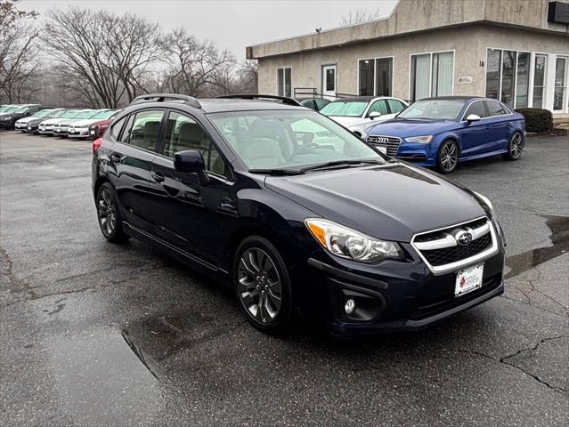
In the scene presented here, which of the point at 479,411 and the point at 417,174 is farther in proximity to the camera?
the point at 417,174

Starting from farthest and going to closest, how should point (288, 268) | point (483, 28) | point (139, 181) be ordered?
1. point (483, 28)
2. point (139, 181)
3. point (288, 268)

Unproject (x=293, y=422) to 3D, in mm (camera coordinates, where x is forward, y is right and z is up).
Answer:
(2639, 46, -1083)

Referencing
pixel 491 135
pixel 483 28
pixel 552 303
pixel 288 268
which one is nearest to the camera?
pixel 288 268

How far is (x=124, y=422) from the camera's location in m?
2.63

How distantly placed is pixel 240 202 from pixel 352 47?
2000cm

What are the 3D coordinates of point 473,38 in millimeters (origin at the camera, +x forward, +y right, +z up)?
(17359, 6413, 5944)

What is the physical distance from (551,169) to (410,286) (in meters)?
9.43

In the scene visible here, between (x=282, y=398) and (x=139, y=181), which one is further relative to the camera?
(x=139, y=181)

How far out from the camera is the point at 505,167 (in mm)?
11172

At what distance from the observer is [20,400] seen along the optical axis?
9.36ft

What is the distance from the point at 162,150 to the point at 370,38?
17.5 metres

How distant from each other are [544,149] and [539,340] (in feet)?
41.0

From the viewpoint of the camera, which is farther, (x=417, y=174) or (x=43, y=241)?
(x=43, y=241)

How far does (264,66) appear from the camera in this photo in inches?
1064

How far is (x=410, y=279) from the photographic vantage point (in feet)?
9.73

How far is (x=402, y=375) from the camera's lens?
3064 mm

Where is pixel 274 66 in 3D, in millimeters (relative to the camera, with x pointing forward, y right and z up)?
(26391, -506, 7611)

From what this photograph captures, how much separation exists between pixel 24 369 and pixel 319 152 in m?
2.70

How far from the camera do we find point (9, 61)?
51938 millimetres

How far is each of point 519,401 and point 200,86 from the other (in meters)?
60.8

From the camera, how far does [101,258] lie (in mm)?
5367

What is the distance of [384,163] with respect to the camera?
14.4 feet
